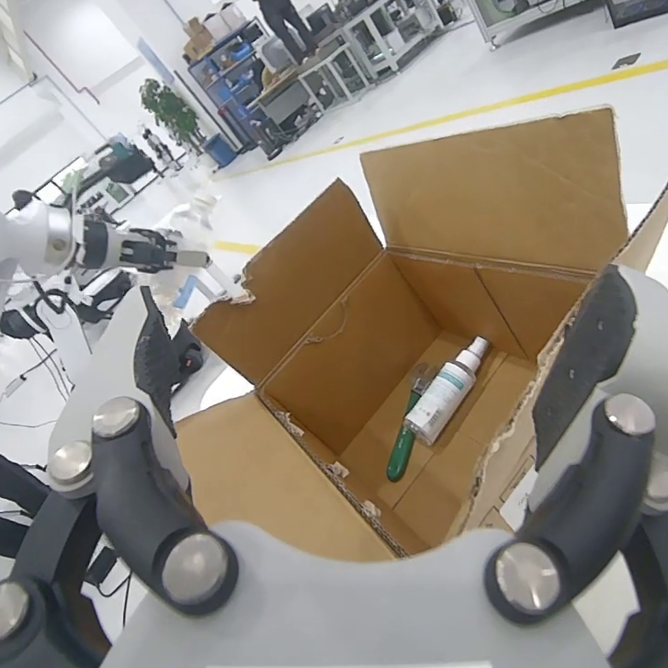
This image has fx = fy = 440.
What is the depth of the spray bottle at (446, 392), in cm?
52.1
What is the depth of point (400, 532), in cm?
42.4
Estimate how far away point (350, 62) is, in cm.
530.1
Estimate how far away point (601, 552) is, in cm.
6.2
